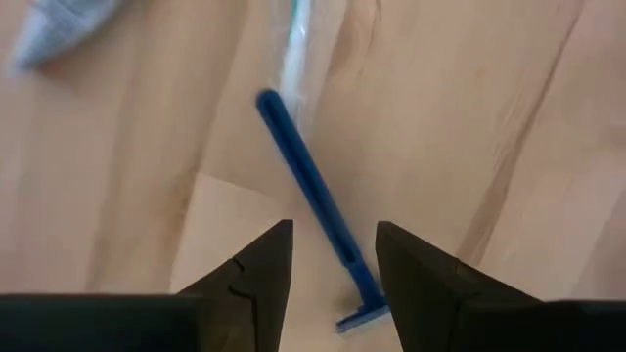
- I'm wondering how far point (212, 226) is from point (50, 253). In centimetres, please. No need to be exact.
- 9 centimetres
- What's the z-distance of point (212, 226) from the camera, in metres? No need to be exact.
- 0.15 metres
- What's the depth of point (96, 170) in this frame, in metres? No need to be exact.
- 0.16 metres
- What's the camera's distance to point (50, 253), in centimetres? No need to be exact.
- 16 centimetres
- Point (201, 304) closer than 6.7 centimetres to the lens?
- yes
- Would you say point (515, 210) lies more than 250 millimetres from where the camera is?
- no
